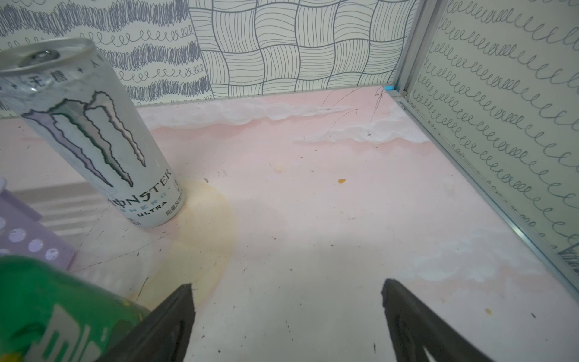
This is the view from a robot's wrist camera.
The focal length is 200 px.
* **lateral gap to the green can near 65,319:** left 9.0 centimetres
